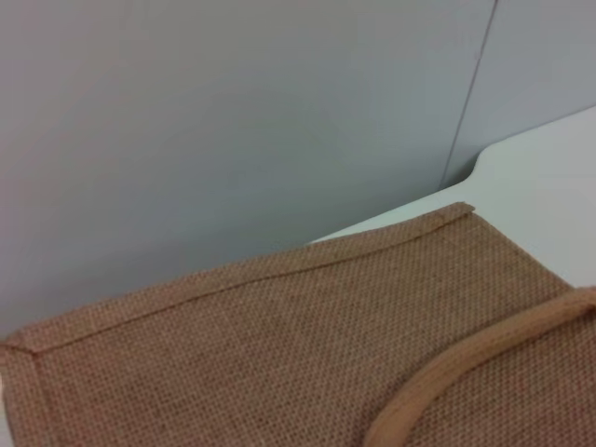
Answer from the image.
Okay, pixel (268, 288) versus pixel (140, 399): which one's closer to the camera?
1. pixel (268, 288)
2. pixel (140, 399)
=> 2. pixel (140, 399)
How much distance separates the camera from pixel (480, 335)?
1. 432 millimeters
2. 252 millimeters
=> 2. 252 millimeters
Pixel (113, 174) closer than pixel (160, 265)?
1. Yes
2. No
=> 1. Yes
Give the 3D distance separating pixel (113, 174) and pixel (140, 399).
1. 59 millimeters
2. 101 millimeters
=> 2. 101 millimeters
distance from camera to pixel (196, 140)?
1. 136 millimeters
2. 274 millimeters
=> 2. 274 millimeters
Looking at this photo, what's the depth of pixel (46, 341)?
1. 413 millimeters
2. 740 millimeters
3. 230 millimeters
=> 3. 230 millimeters
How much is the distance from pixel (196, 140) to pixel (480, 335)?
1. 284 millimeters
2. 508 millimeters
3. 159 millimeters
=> 3. 159 millimeters
